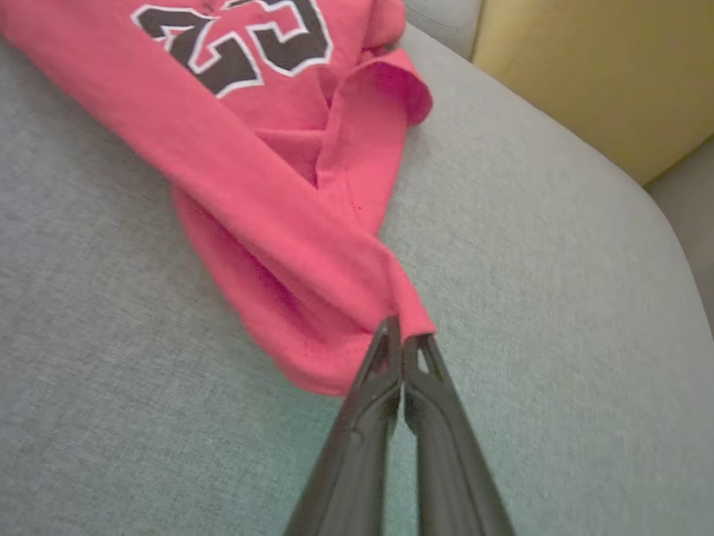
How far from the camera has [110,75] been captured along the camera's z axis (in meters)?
0.162

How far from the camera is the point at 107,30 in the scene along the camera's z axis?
168mm

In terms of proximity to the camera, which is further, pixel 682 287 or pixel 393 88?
pixel 682 287

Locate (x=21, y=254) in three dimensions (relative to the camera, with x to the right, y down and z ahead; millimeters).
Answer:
(-119, -4, 140)

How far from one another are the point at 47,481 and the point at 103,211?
97 mm

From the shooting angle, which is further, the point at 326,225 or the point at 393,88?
the point at 393,88

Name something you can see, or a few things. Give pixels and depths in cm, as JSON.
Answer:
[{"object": "grey seat cushion", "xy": [70, 298], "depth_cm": 13.8}, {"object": "yellow backrest", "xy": [627, 68], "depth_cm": 40.7}]

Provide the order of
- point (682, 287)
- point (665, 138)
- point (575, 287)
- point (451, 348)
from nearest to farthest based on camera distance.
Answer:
1. point (451, 348)
2. point (575, 287)
3. point (682, 287)
4. point (665, 138)

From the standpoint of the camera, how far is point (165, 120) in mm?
157

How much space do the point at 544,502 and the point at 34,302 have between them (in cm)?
21.9

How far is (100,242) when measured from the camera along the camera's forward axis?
5.91 inches

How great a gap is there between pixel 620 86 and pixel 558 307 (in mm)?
373

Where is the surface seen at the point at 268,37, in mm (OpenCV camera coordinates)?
(-46, -121, 206)

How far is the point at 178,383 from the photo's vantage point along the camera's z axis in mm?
136

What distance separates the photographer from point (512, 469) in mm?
154

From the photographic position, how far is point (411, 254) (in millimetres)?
197

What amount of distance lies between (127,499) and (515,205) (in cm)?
26.3

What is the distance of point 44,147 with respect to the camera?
161 millimetres
